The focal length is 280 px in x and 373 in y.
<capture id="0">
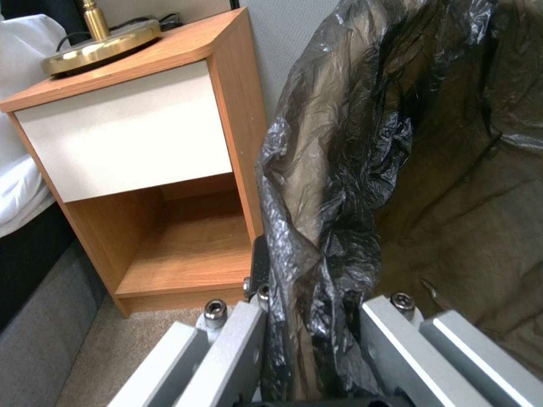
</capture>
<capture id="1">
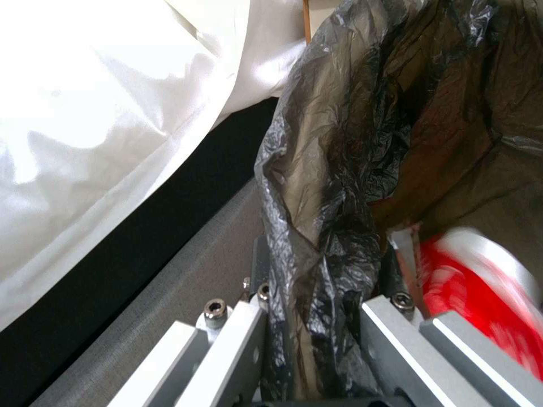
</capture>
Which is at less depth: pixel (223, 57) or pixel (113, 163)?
pixel (113, 163)
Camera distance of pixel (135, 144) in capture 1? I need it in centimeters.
34.5 cm
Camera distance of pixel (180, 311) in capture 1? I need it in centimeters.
48.8 cm
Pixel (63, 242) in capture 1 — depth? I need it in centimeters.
31.2 cm
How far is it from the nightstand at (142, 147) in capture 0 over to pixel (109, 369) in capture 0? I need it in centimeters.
36.7 cm
